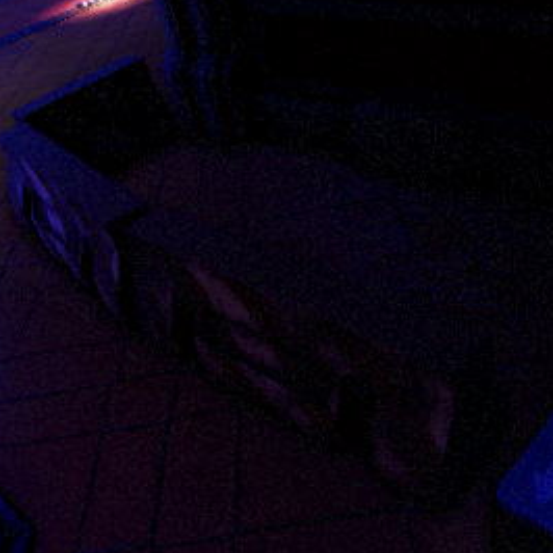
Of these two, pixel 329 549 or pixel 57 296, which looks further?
pixel 57 296

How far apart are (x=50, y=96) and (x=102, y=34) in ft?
18.2

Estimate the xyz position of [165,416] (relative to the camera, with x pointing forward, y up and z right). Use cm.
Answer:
(417, -91, -70)

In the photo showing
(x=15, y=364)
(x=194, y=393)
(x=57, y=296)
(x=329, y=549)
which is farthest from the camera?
(x=57, y=296)

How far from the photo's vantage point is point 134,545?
3.44 metres

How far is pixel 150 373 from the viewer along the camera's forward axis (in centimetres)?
454

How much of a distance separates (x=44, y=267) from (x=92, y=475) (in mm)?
2603

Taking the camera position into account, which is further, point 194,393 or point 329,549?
point 194,393

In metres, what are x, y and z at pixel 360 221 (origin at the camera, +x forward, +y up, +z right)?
(5.53, 0.42, 0.70)

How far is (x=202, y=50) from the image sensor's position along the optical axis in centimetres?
692

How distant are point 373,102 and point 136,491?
388cm

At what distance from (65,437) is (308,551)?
1.84 metres

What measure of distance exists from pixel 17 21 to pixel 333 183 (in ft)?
34.4

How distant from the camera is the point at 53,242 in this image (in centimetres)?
574

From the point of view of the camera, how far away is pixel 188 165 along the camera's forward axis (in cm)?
705

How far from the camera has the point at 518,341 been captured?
406 cm

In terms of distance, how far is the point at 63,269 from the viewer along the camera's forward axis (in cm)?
589

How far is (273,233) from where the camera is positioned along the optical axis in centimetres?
565

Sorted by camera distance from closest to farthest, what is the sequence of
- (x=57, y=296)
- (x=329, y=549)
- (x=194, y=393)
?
(x=329, y=549) → (x=194, y=393) → (x=57, y=296)

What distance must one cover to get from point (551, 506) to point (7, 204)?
6.24 m

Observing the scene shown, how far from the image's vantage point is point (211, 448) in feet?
12.7

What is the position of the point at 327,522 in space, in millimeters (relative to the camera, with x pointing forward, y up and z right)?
(3308, -1279, 265)
